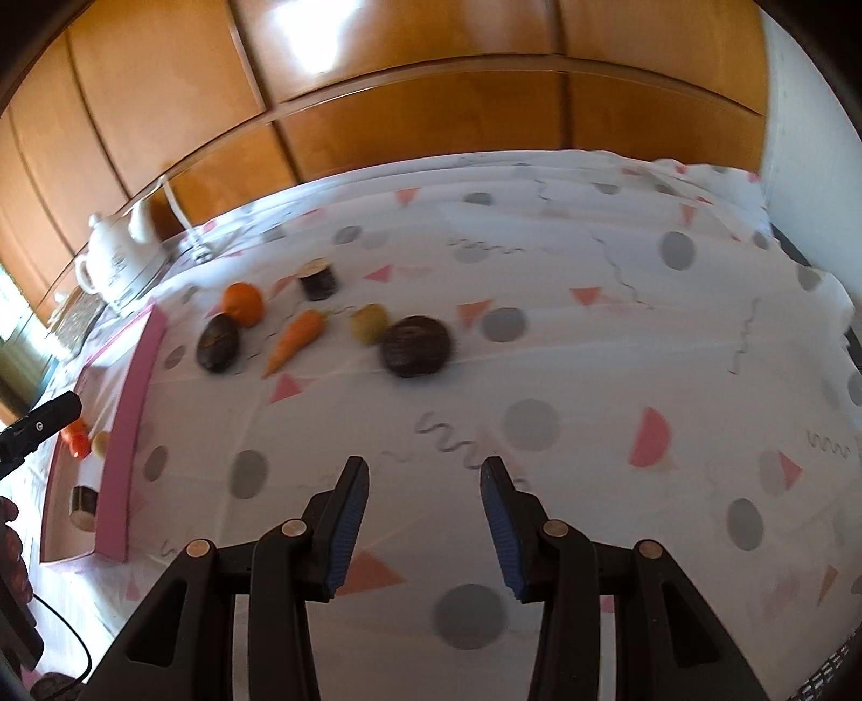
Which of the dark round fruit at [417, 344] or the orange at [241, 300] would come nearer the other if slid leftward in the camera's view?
The dark round fruit.
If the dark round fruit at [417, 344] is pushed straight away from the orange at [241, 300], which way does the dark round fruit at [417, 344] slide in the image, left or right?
Right.
